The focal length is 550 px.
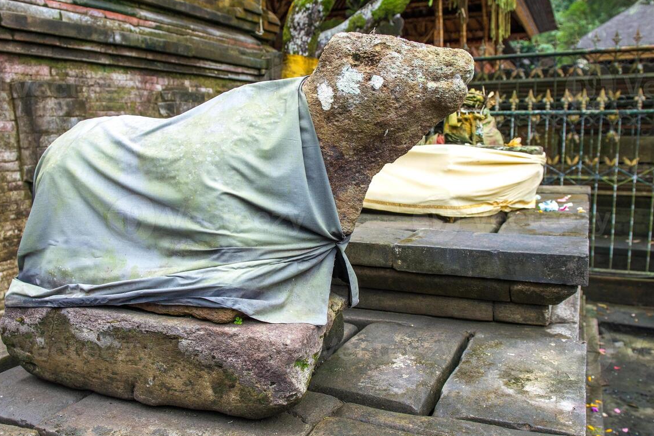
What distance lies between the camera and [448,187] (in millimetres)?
4550

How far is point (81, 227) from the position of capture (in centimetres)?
245

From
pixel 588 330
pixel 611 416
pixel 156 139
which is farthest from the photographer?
pixel 588 330

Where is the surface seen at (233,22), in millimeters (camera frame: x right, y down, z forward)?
(-1136, -2373, 6789)

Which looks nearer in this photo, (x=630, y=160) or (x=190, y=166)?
(x=190, y=166)

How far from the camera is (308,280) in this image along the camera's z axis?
91.6 inches

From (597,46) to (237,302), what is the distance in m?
13.2

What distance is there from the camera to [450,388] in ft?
8.10

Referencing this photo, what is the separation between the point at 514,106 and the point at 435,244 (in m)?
3.73

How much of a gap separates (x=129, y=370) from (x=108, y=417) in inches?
8.0

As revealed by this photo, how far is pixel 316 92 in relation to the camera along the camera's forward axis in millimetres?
2298

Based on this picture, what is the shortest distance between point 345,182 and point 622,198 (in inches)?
271

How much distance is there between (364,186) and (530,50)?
14.9 m

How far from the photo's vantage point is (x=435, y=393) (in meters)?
2.46

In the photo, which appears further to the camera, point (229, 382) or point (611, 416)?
point (611, 416)

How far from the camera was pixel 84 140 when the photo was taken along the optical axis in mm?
2566

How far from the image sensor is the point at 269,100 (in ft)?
7.77

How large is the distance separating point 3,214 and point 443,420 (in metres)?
3.58

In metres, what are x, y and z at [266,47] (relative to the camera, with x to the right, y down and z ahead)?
(-0.82, -2.32, 7.58)

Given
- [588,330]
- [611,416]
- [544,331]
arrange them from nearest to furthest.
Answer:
[544,331] → [611,416] → [588,330]

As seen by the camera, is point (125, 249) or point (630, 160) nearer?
point (125, 249)

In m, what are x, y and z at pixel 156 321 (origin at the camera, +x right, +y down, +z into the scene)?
(-0.66, 0.40, 2.12)

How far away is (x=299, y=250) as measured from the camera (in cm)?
229
